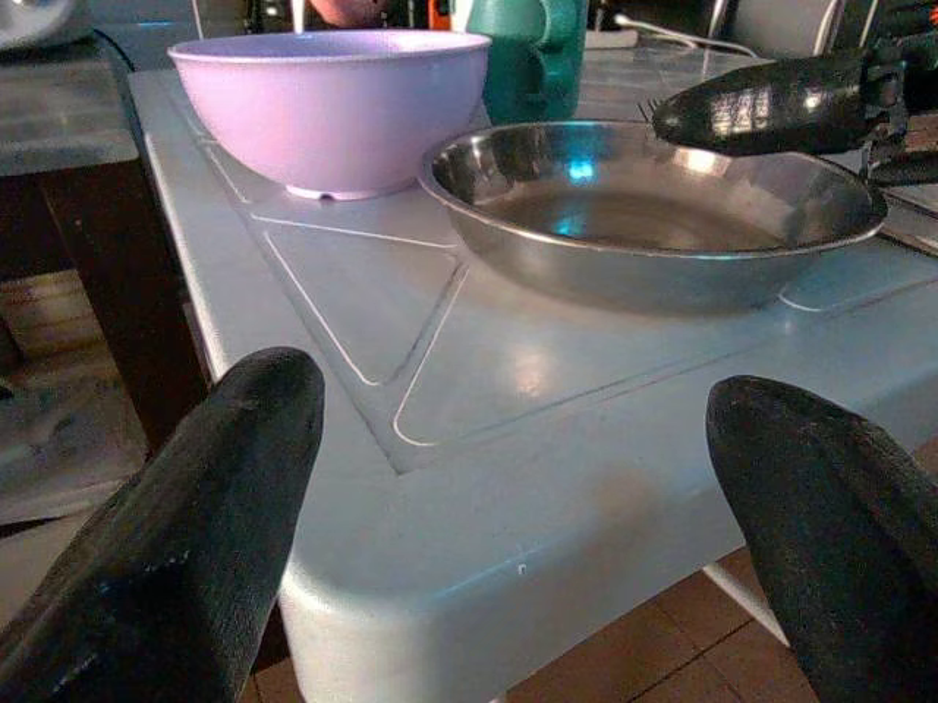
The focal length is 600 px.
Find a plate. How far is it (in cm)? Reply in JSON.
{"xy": [645, 204], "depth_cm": 25.1}
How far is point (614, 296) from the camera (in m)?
0.18
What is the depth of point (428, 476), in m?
0.12
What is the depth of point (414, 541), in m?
0.11
